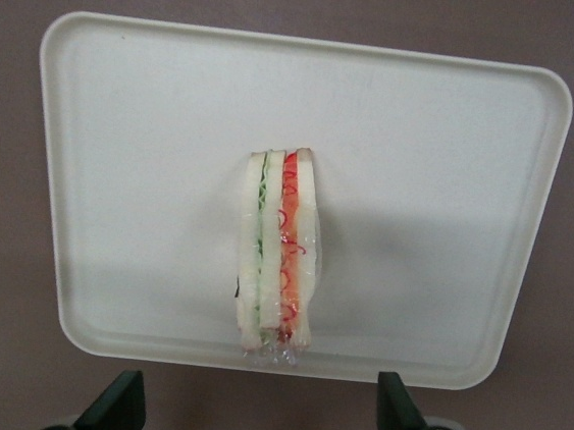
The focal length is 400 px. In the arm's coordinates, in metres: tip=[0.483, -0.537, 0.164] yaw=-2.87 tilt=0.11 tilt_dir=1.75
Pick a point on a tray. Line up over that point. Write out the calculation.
Tray: pixel (436, 148)
Spot straight below the gripper: (275, 287)
Error right in the image ≈ 0.120 m
Error up in the image ≈ 0.086 m
Image right, in the arm's axes = (cos(yaw), sin(yaw)) = (cos(-2.87), sin(-2.87)) = (-0.963, -0.268)
Image up, in the arm's axes = (-sin(yaw), cos(yaw)) = (0.268, -0.963)
Move = error right × image right + error up × image up = 0.120 × (-0.963, -0.268) + 0.086 × (0.268, -0.963) = (-0.093, -0.115) m
New position = tip + move = (0.483, -0.537) + (-0.093, -0.115) = (0.390, -0.652) m
Length of the move = √((-0.093)² + (-0.115)²) = 0.148 m
Lined up already (within 0.02 m)? 0.148 ≥ 0.02, so no
